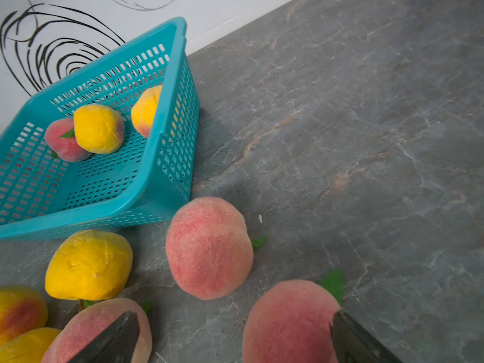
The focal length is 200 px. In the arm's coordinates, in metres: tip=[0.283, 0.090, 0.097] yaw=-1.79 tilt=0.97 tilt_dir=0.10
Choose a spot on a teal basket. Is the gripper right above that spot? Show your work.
Teal basket: pixel (30, 196)
Spot straight below the gripper: (269, 295)
Gap right in the image ~ -0.407 m
Gap up in the image ~ 0.125 m
Image right, in the arm's axes = (cos(yaw), sin(yaw)) = (cos(-1.79), sin(-1.79)) = (-0.217, -0.976)
Image up, in the arm's axes = (-sin(yaw), cos(yaw)) = (0.976, -0.217)
Move = gap right * image right + gap up * image up = -0.407 * (-0.217, -0.976) + 0.125 * (0.976, -0.217) = (0.210, 0.370) m
Target = tip + move = (0.283, 0.090) + (0.210, 0.370) = (0.493, 0.460) m
Length of the move = sqrt(0.210**2 + 0.370**2) = 0.425 m
Lined up (within 0.02 m)? 0.425 >= 0.02, so no
